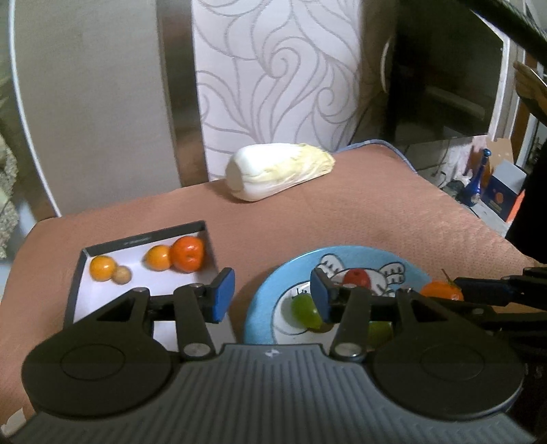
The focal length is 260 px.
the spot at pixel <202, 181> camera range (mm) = 487
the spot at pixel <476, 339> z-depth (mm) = 49
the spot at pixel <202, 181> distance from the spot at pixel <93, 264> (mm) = 279
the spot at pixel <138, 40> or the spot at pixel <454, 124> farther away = spot at pixel <454, 124>
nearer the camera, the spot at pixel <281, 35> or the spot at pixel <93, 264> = spot at pixel <93, 264>
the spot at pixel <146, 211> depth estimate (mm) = 382
